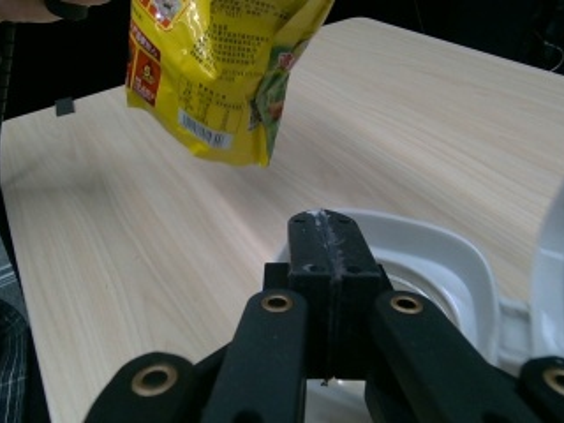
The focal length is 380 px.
I'm trying to tell which is farther from the camera, the pouch at pixel (215,69) or point (22,207).
=> point (22,207)
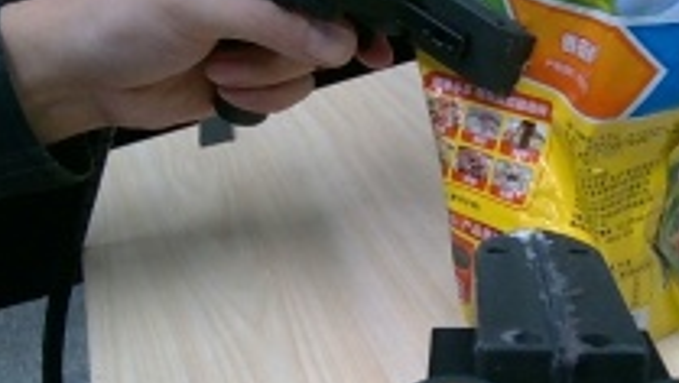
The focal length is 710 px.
I'm trying to tell which is farther from the camera, the bag at pixel (602,56) or point (579,352).
=> the bag at pixel (602,56)
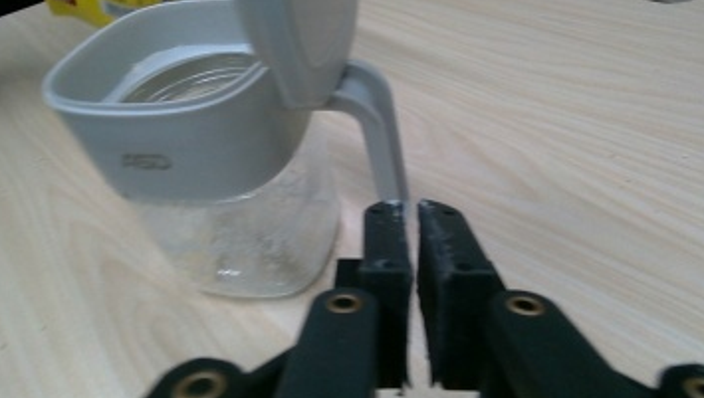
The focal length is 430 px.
I'm trying to tell which is farther from the camera, the jar at pixel (234,210) or point (244,56).
=> point (244,56)
